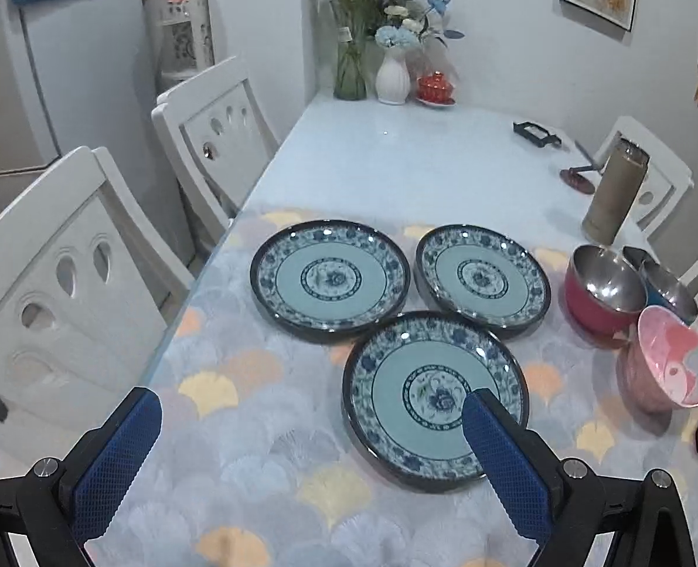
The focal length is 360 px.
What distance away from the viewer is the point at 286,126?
88.7cm

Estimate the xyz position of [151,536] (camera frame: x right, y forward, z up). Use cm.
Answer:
(-14.8, 19.8, -19.9)

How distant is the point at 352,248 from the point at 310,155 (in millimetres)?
295

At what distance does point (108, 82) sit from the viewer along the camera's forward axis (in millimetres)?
726

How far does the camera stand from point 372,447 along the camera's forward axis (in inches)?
10.19

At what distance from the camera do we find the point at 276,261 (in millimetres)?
413

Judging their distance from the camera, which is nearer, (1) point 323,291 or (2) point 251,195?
(1) point 323,291

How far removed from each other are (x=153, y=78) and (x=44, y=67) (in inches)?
17.86

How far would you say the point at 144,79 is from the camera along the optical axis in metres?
0.871

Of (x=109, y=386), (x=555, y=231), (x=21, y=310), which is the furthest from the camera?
(x=555, y=231)

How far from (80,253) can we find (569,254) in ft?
2.177

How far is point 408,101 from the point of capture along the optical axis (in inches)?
36.26

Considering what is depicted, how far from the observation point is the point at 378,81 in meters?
0.852

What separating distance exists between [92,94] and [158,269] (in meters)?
0.659

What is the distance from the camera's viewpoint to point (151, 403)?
94 millimetres

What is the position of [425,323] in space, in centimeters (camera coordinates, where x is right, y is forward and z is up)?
(7.7, 35.7, -4.0)

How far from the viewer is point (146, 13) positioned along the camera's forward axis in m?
0.749

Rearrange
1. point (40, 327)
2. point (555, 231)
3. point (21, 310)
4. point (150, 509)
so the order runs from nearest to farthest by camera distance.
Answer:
point (150, 509)
point (21, 310)
point (40, 327)
point (555, 231)

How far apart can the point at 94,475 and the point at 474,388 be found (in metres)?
0.318

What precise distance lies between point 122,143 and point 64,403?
87.4 cm

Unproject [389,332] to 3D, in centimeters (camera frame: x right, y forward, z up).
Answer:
(3.9, 34.6, -4.7)

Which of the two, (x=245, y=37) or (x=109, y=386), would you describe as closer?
(x=109, y=386)

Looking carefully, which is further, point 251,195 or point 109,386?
point 251,195
